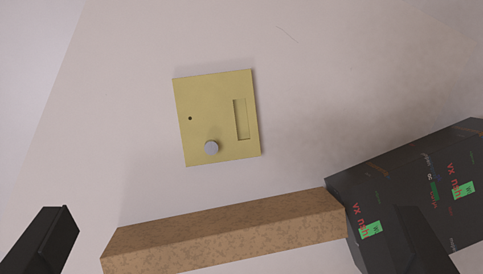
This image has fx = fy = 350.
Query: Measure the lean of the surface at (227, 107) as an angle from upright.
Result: 90 deg
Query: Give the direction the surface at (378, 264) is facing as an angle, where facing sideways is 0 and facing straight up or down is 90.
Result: 90 deg
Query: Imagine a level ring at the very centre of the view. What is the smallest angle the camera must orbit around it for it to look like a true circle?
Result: 12 deg
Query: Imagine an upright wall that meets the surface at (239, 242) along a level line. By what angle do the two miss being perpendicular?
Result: 0 deg
